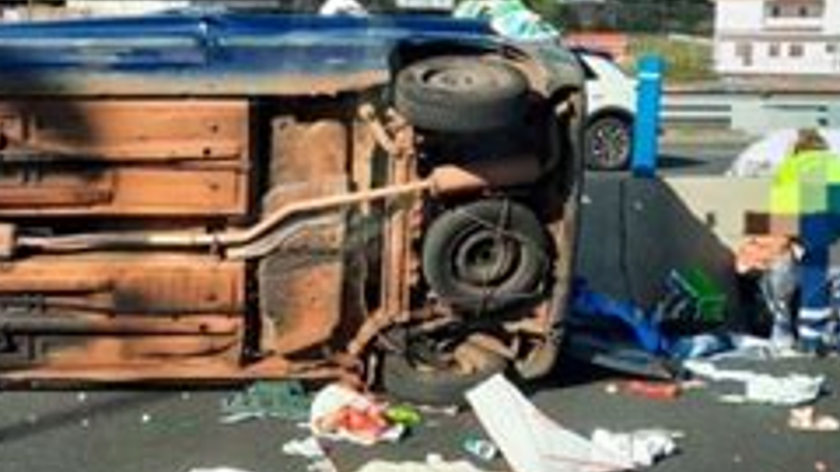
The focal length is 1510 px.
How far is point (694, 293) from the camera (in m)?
7.547
